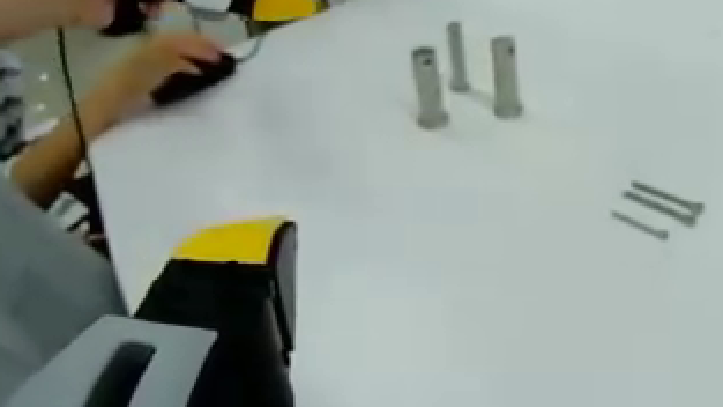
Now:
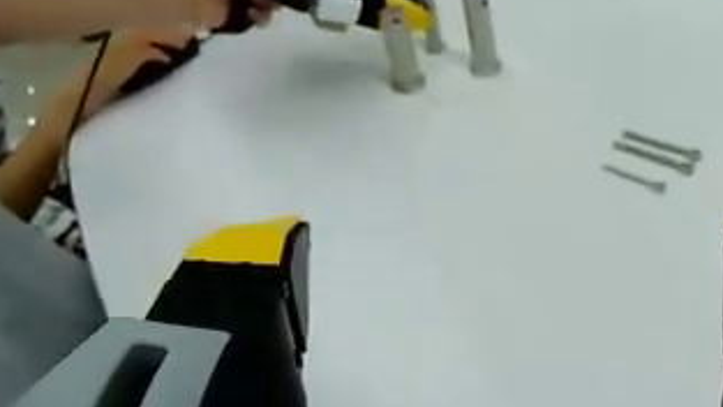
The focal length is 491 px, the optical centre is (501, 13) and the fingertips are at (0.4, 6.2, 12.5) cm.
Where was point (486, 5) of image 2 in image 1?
[512, 52]
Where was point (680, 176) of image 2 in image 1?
[683, 227]
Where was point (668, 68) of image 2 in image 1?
[680, 122]
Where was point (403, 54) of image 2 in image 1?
[430, 92]
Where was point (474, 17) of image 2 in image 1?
[501, 62]
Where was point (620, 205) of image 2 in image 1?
[626, 253]
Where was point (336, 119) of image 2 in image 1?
[363, 149]
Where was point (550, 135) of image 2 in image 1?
[565, 180]
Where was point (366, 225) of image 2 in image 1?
[378, 255]
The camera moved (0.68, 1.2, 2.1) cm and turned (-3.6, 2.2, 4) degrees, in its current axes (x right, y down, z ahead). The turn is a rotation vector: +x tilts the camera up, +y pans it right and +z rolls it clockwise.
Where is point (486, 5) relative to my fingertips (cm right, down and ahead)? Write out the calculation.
Match in image 1: (512, 52)
Lens distortion: small
With the camera's turn undone = (512, 52) rotated by (3.6, -2.2, -4) degrees = (495, 21)
Shift in y = 21 − 5 = 16 px
Pixels from centre = 21 − 13 = 8 px
Depth = (focal length × move down − pixels from centre × move ahead) / shift = (491 × 1.2 − 8 × 2.1) / 16 = (589.2 − 16.8) / 16 = 572.4 / 16 = 35.8 cm
Right of the camera = (x − centre x) × depth / focal length = (486 − 501) × 35.8 / 491 = -1.1 cm
Down from the camera = (y − centre y) × depth / focal length = (5 − 13) × 35.8 / 491 = -0.6 cm
Offset = (right, down, depth) − fingertips = (-1.1, -0.6, 35.8) − (0.4, 6.2, 12.5) = (-1.5, -6.8, 23.3) cm
Between the fingers? no
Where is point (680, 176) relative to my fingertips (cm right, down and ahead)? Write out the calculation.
Match in image 1: (683, 227)
Lens distortion: too large to triangulate
Depth ≈ 25.0 cm
Right of the camera ≈ 10.0 cm
Down from the camera ≈ 9.1 cm
Offset = (right, down, depth) − fingertips = (10.0, 9.1, 25.0) − (0.4, 6.2, 12.5) = (9.6, 2.9, 12.5) cm
Between the fingers? no
